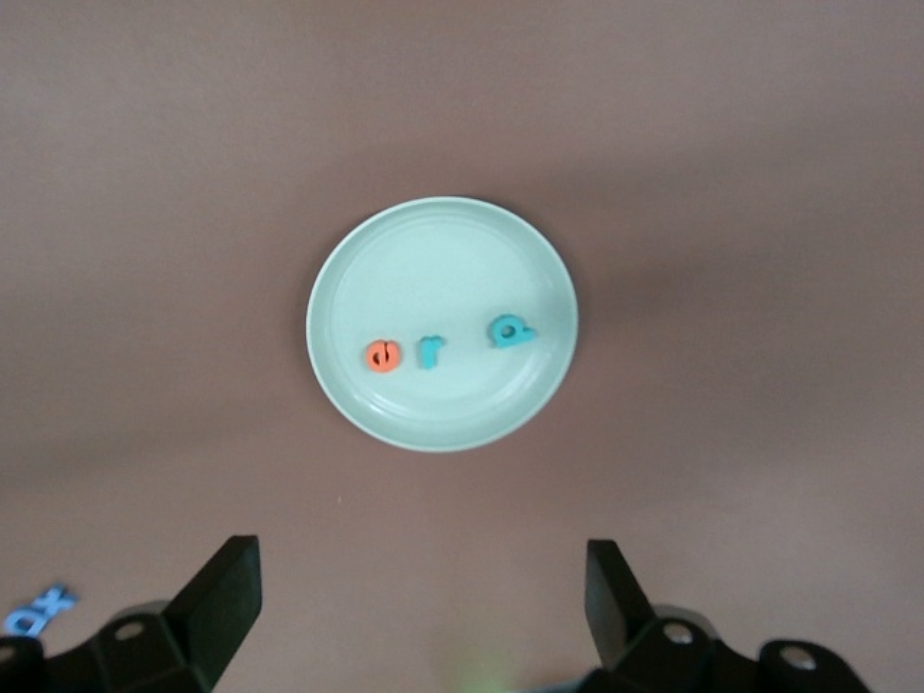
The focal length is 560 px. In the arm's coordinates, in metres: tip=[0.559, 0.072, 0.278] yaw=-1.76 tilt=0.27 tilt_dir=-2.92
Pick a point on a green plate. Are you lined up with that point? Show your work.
Green plate: at (451, 270)
Spot straight below the gripper: (406, 298)
Offset right in the picture ≈ 0.034 m
Offset up in the picture ≈ 0.021 m
Picture right, in the arm's axes = (cos(yaw), sin(yaw)) = (cos(-1.76), sin(-1.76)) = (-0.188, -0.982)
Picture up, in the arm's axes = (-sin(yaw), cos(yaw)) = (0.982, -0.188)
Move = offset right × picture right + offset up × picture up = 0.034 × (-0.188, -0.982) + 0.021 × (0.982, -0.188) = (0.014, -0.037) m
Target = tip + move = (0.559, 0.072) + (0.014, -0.037) = (0.573, 0.035) m
Distance to move = √(0.014² + (-0.037)²) = 0.040 m
Lined up (within 0.02 m)? 0.040 ≥ 0.02, so no
